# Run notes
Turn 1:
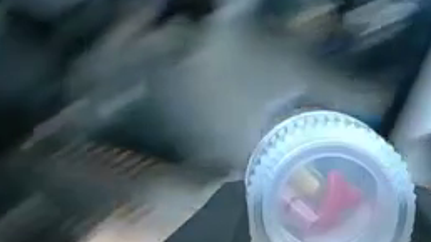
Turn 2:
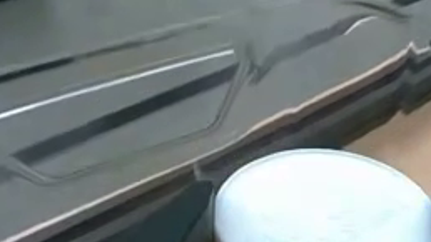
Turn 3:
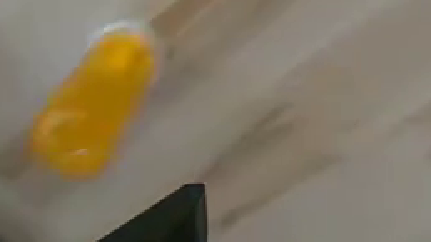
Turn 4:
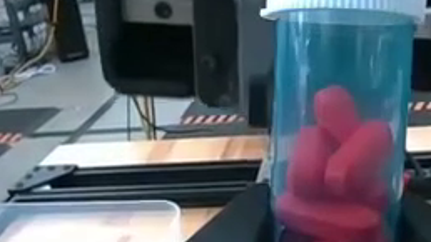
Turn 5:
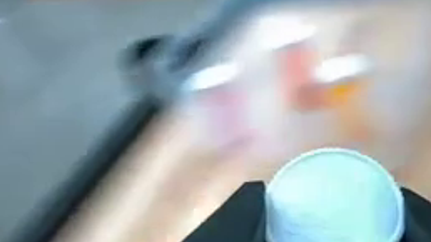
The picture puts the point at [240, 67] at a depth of 20 inches.
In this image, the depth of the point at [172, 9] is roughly 105 inches.
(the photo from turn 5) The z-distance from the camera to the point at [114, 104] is 86 inches.
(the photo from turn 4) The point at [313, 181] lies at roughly 3 inches from the camera.
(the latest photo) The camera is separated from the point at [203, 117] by 16 inches.
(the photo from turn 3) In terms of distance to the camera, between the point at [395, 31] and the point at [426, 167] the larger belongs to the point at [426, 167].
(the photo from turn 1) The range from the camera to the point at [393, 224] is 4 inches.
